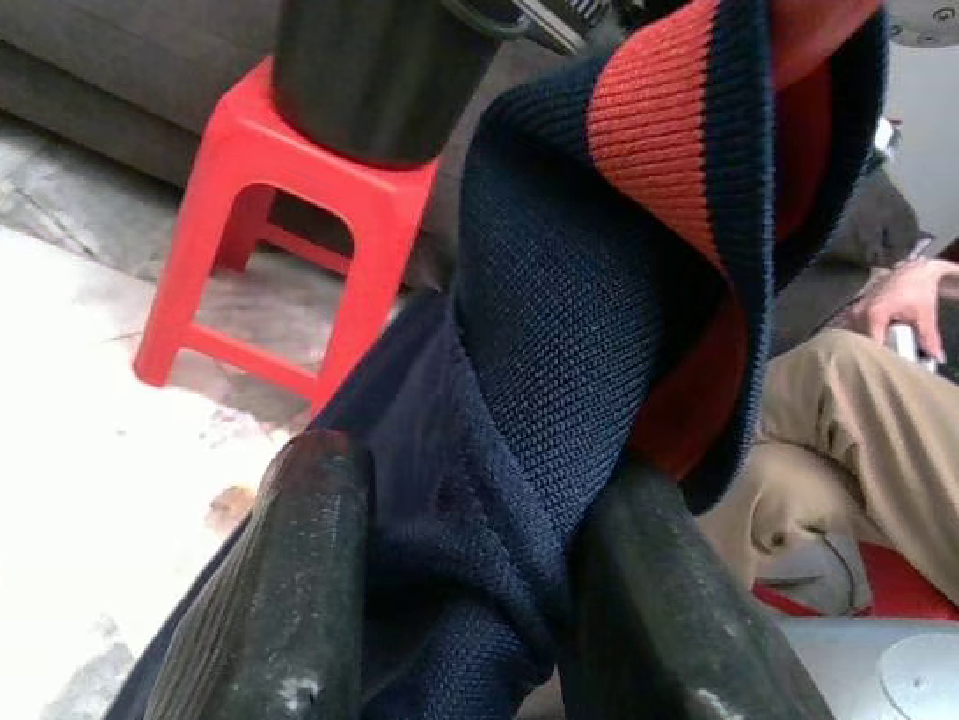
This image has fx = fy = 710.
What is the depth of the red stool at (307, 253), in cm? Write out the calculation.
Actual size ≈ 28.3 cm
Edges: (181, 212), (398, 283)
Size in pixels = √((398 − 181)² + (283 − 212)²) = 228 px
Depth = focal length × actual size ÷ size in pixels = 710 × 28.3 ÷ 228 = 88.1 cm
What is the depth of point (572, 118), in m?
0.072
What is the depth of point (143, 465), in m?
0.950
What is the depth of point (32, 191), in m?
1.216
